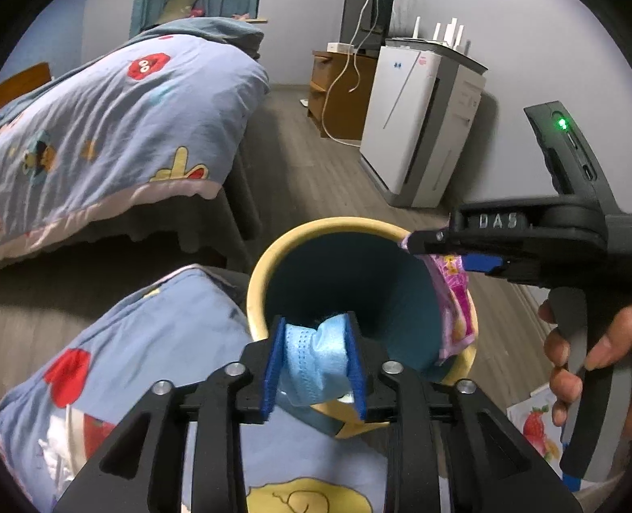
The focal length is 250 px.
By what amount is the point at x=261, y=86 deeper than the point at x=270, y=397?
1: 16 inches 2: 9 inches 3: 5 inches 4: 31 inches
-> 2: 9 inches
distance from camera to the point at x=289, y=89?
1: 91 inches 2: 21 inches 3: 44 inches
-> 1: 91 inches
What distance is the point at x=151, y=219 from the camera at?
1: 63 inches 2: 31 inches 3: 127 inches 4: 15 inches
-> 4: 15 inches
